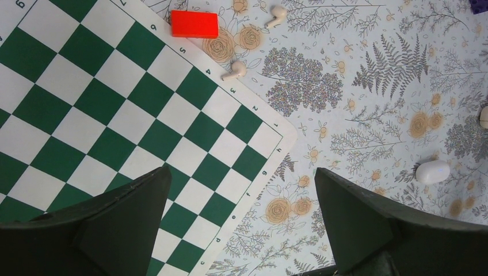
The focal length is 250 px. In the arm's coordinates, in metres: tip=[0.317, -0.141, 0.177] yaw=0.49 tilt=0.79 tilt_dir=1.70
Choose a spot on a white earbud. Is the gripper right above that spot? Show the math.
White earbud: pixel (239, 70)
Where the gripper would land: (197, 137)
Offset right in the image ~ 0.050 m
Offset up in the image ~ 0.080 m
Image right, in the arm's axes = (cos(yaw), sin(yaw)) = (cos(0.49), sin(0.49)) = (0.882, 0.471)
Image up, in the arm's axes = (-sin(yaw), cos(yaw)) = (-0.471, 0.882)
Move = offset right * image right + offset up * image up = 0.050 * (0.882, 0.471) + 0.080 * (-0.471, 0.882) = (0.006, 0.094) m
Target = tip + move = (0.317, -0.141) + (0.006, 0.094) = (0.323, -0.047) m
Length of the move = sqrt(0.006**2 + 0.094**2) = 0.094 m
Lined up (within 0.02 m)? 0.094 >= 0.02, so no
